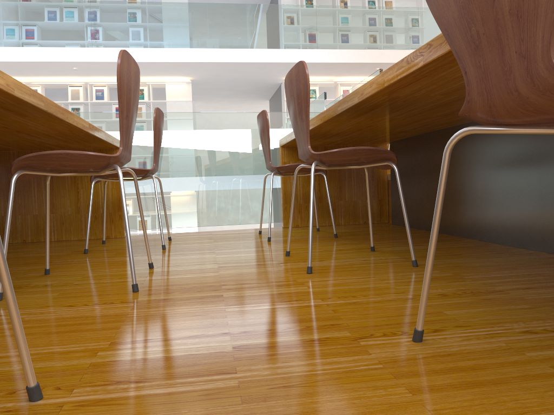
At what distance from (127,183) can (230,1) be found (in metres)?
8.50

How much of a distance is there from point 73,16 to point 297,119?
717 centimetres

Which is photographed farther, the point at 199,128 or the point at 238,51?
the point at 238,51

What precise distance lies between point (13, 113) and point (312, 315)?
123 centimetres

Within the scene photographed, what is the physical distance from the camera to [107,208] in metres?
2.96

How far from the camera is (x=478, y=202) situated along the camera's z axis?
222 cm

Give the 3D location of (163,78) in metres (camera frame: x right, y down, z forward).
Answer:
(-2.08, -2.35, 8.74)

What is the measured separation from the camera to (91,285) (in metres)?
1.47

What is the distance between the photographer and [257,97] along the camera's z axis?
10896 millimetres

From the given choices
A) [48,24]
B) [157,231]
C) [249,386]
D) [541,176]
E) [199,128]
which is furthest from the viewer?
[157,231]

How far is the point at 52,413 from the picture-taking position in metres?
0.62

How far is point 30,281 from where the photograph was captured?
157 centimetres

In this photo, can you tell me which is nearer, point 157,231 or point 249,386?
point 249,386

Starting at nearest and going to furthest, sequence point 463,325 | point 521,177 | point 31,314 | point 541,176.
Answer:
point 463,325, point 31,314, point 541,176, point 521,177

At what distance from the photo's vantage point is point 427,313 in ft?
3.36

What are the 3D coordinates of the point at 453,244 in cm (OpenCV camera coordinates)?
(78, 16, 213)

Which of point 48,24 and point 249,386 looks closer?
point 249,386

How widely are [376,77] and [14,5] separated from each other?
7823 millimetres

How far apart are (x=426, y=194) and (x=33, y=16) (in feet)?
23.5

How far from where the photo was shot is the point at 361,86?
1.58m

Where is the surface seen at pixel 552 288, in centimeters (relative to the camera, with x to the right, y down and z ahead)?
(69, 21, 121)

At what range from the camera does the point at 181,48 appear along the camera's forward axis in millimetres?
7652

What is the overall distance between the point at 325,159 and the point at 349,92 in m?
2.76
